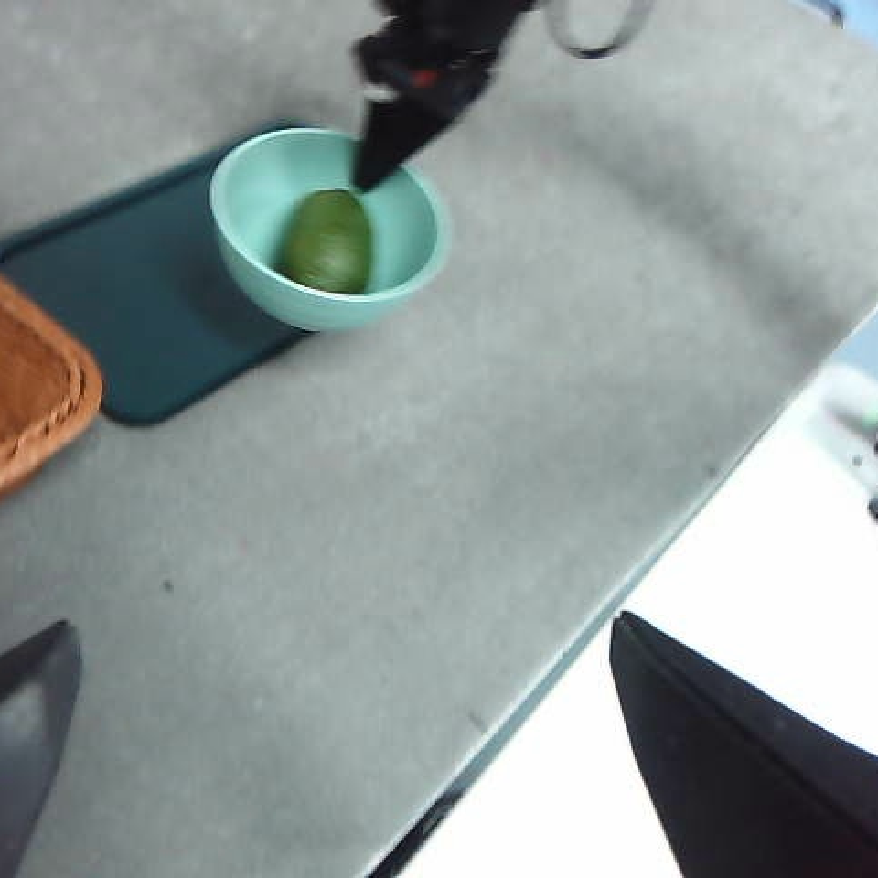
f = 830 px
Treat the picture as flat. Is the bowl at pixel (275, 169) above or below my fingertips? above
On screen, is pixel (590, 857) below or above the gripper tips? below
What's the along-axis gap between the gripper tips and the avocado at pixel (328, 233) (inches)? 15.8
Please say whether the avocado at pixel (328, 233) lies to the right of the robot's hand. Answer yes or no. no
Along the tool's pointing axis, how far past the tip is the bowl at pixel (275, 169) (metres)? 0.435
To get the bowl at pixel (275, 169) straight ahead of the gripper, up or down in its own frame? up
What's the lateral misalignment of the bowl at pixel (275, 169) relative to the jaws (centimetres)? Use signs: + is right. -4.6
